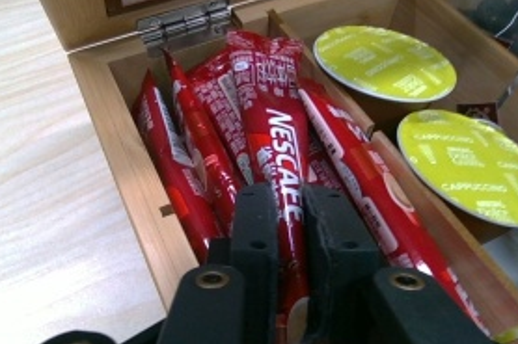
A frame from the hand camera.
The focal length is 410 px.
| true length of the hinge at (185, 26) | 0.036 metres |
